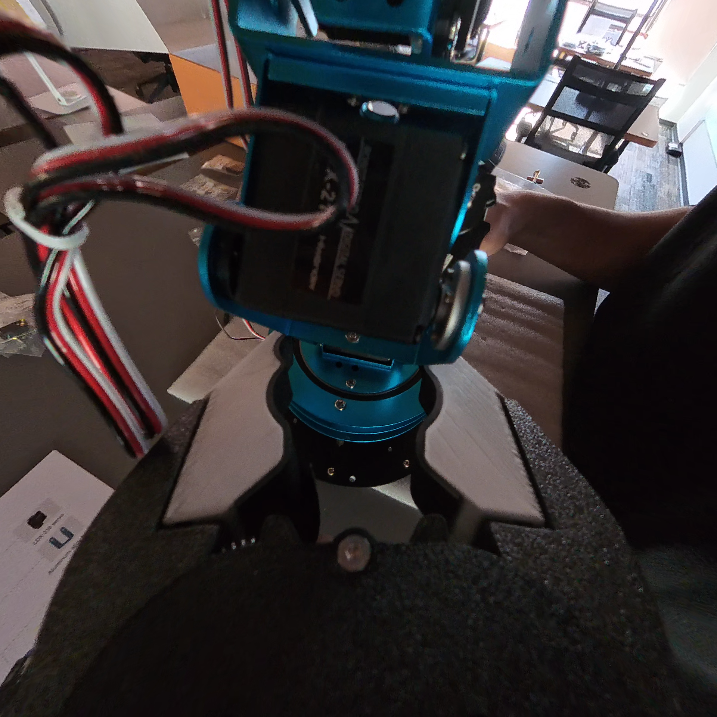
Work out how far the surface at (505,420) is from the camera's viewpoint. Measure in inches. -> It's about 3.3 in away.
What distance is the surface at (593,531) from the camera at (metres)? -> Approximately 0.059 m.
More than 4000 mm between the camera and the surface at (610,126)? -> no
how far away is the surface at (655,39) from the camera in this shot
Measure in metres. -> Estimated at 3.530 m.
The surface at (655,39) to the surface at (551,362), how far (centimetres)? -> Around 594.4 cm.
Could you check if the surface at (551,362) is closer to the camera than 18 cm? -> no
